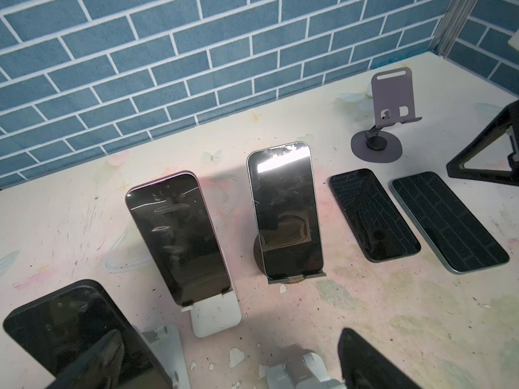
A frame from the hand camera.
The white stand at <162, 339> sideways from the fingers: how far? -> Just about 8.7 cm to the left.
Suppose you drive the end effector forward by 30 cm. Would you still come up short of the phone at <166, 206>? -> No.
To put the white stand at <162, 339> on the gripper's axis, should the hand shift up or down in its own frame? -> Go down.
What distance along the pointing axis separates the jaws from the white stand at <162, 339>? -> About 11.8 cm, forward only.
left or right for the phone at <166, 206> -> It's left for the phone at <166, 206>.
